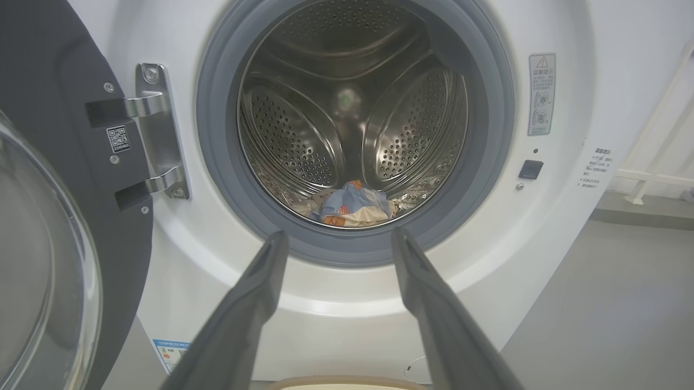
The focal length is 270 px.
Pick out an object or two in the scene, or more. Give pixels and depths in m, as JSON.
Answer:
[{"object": "steel drum", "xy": [352, 108], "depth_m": 0.600}]

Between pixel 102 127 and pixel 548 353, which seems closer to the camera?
pixel 102 127

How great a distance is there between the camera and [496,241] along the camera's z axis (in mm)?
352

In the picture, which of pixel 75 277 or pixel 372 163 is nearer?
pixel 75 277

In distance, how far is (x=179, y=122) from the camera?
0.266 metres

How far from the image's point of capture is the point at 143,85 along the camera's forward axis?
241 millimetres

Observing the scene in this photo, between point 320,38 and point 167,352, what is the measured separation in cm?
64.7

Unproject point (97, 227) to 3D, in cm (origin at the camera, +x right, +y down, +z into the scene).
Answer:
(-20.6, 1.5, 20.8)

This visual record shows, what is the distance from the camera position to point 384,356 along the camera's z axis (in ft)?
1.470

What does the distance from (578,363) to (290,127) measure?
0.886 meters

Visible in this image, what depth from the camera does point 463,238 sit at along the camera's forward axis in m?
0.354

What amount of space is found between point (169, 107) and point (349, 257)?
26.8 centimetres

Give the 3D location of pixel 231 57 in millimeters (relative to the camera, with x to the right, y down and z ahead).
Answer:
(-108, -141, 239)

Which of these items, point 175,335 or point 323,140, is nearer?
point 175,335

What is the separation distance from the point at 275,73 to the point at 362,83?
7.41 inches

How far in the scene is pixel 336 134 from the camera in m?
0.628

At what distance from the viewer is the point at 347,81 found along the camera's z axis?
573mm

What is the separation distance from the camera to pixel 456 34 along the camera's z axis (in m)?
0.237
